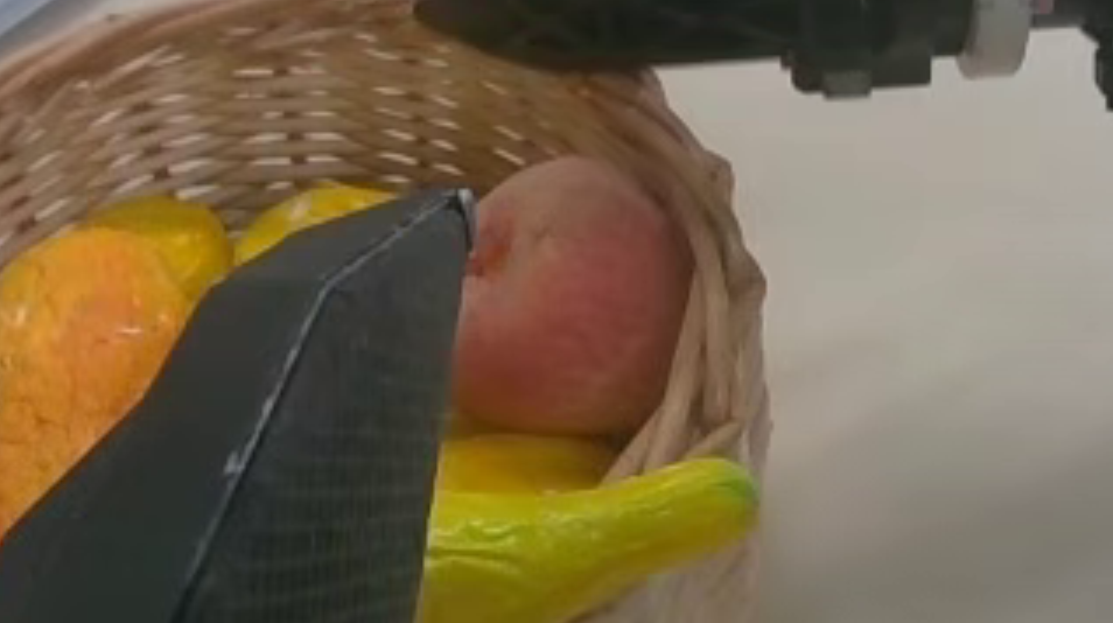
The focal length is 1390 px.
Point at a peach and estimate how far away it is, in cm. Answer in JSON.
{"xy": [575, 281], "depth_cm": 28.1}
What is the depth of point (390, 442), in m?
0.08
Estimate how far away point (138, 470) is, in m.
0.06
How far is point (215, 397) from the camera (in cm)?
6.8
